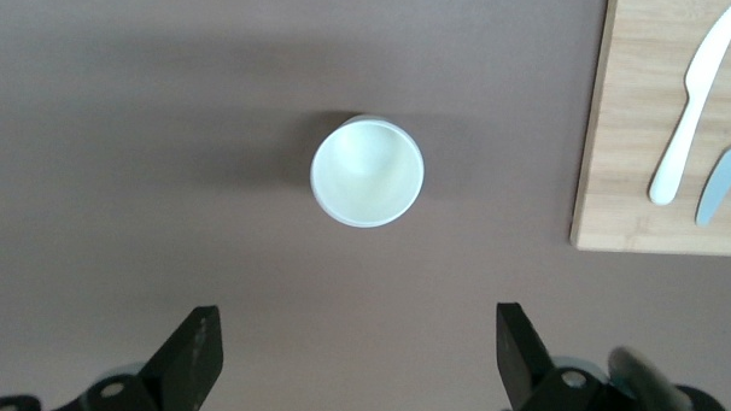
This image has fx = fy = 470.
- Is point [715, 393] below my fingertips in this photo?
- yes
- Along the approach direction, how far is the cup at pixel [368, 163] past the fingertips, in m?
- 0.239 m
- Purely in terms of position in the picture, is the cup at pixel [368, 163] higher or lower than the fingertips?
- higher
